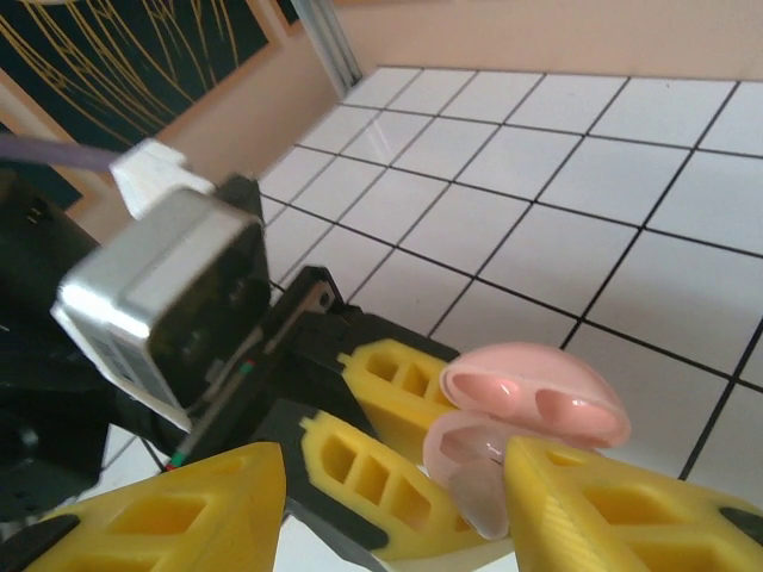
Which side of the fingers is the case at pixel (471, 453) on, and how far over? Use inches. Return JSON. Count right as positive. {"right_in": 0.8}
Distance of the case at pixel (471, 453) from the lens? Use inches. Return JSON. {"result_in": 4.7}
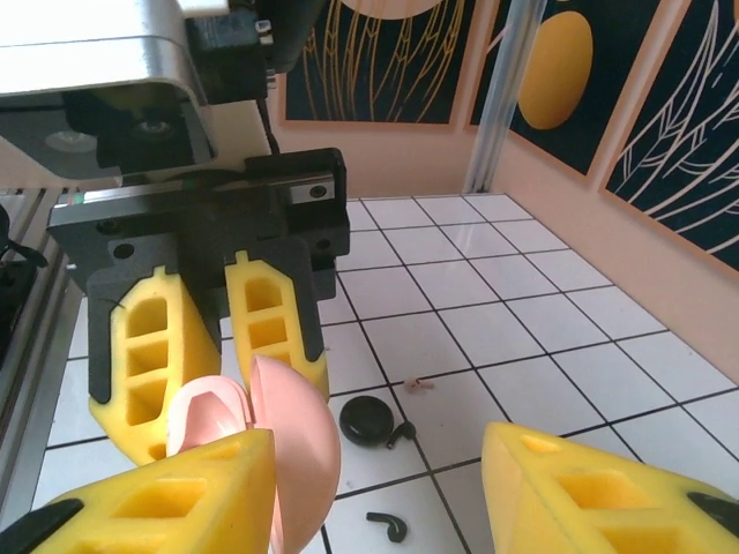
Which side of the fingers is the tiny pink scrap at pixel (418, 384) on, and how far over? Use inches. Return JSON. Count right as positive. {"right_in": 1.8}
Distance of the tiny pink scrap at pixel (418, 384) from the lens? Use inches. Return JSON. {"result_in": 18.2}
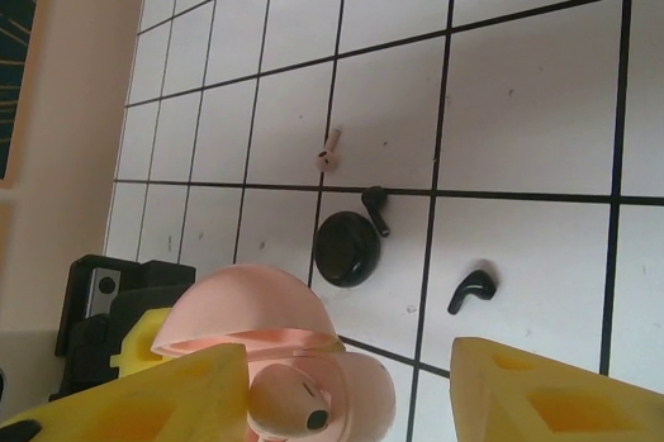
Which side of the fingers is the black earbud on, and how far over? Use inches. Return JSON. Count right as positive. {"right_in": 2.7}
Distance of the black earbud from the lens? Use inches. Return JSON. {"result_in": 10.3}
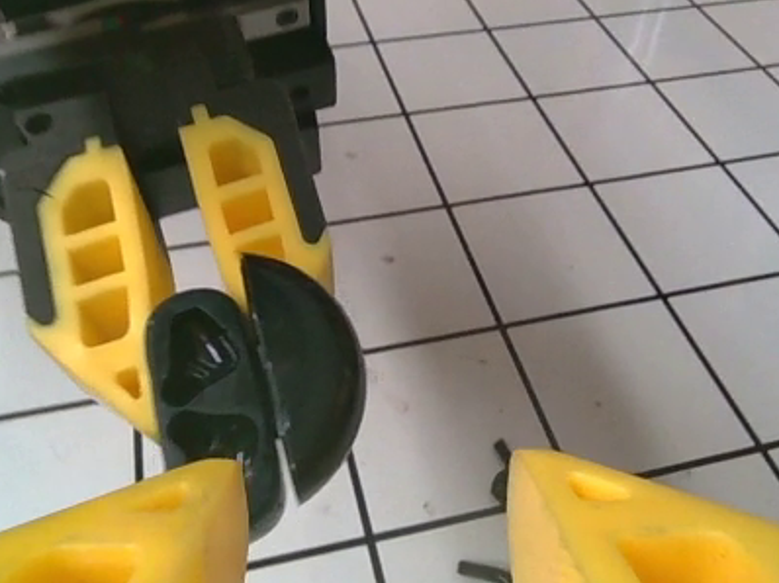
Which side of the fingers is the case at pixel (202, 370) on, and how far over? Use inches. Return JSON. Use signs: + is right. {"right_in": -1.2}
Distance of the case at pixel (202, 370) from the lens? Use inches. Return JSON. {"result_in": 5.8}
